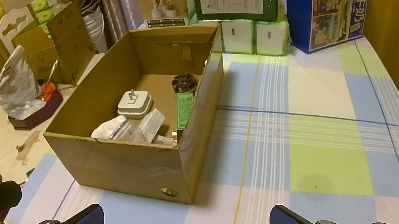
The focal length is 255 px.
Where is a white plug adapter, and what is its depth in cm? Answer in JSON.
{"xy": [135, 104], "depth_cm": 50.6}
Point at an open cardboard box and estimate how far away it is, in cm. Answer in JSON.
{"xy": [126, 162], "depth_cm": 32.5}
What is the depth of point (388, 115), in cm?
42.2
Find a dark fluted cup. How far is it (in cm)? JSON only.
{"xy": [184, 82], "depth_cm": 52.4}
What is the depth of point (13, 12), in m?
1.148
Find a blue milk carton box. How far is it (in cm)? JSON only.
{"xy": [327, 6], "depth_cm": 50.8}
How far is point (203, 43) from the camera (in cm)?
51.8
